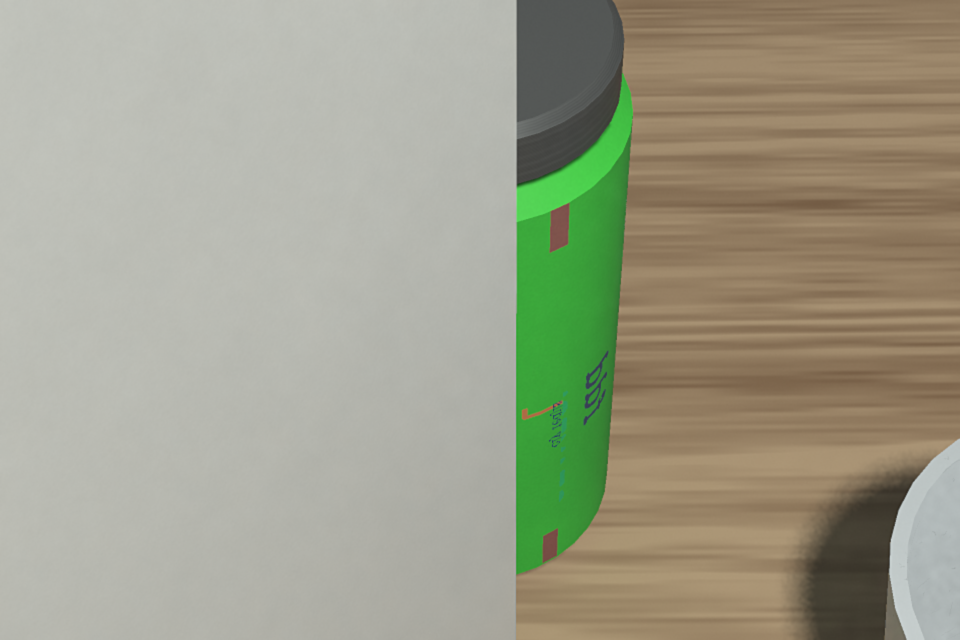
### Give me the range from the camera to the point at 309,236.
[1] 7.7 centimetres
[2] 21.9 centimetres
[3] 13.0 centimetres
2

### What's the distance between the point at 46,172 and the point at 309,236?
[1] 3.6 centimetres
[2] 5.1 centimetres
2

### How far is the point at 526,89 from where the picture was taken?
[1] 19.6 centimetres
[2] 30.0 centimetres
2

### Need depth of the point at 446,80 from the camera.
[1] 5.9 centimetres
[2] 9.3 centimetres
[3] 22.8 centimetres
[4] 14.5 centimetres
3

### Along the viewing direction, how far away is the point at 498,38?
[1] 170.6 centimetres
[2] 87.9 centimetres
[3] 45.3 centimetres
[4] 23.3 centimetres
4

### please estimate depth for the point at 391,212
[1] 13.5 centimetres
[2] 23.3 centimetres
2

